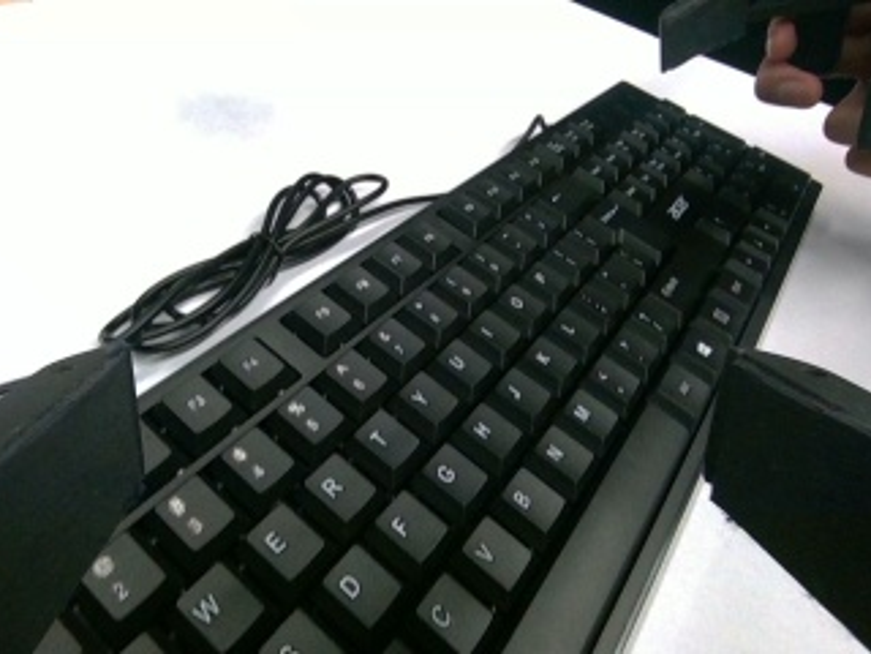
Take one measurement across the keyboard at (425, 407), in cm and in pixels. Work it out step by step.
Real span: about 13.3 cm
Edge pixels: (243, 327), (676, 518)
Span in pixels = sqrt((676 - 243)^2 + (518 - 327)^2) = 473 px
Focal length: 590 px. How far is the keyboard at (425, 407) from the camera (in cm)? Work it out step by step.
Depth = focal length * real span / span in pixels = 590 * 13.3 / 473 = 16.6 cm
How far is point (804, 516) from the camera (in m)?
0.066
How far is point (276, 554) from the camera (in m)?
0.129
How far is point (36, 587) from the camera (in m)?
0.064
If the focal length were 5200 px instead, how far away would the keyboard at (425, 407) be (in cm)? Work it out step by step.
Depth = focal length * real span / span in pixels = 5200 * 13.3 / 473 = 146.2 cm
